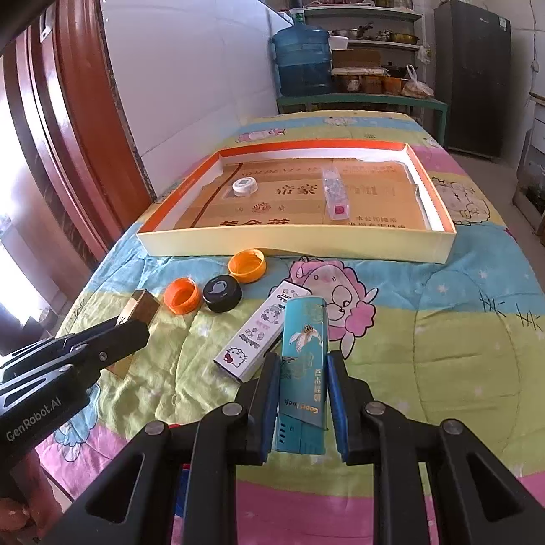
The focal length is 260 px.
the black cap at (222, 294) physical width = 3 cm
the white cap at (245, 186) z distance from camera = 28 cm
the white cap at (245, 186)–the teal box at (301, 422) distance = 27 cm
